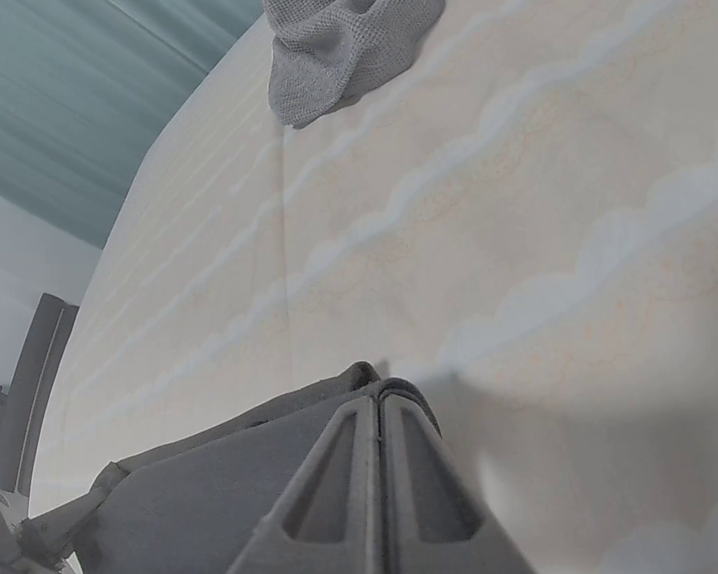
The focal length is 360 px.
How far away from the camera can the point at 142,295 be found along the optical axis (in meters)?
0.408

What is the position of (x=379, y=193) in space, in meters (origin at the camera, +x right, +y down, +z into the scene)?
(0.010, -0.045, 0.171)

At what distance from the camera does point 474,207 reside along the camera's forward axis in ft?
0.425

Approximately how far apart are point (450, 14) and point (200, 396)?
29.9 centimetres

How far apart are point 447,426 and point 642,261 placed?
0.076 meters

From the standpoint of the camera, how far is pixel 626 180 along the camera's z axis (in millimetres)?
91

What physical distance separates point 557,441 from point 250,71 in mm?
650

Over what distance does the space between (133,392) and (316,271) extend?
0.260 metres

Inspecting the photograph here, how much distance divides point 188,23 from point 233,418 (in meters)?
1.598

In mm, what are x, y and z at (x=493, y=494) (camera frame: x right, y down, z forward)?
(37, 60, 93)

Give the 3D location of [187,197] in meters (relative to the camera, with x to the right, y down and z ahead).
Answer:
(-0.228, -0.112, 0.436)

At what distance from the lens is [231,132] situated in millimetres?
425

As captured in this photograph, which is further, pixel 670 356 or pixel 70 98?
pixel 70 98

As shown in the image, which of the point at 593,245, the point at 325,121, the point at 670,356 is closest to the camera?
the point at 670,356

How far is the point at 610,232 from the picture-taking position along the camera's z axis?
9.2 cm

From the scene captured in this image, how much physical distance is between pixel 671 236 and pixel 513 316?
0.052 metres

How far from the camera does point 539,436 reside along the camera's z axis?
9.1cm

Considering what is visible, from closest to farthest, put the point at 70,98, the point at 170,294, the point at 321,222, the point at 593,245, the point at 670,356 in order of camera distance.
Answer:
the point at 670,356 → the point at 593,245 → the point at 321,222 → the point at 170,294 → the point at 70,98

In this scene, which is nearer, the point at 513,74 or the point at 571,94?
the point at 571,94

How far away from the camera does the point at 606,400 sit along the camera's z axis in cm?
8.1

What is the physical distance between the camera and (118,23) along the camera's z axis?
1.068 meters

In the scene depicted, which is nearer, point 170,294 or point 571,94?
point 571,94

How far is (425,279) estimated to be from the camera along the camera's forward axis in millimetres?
136
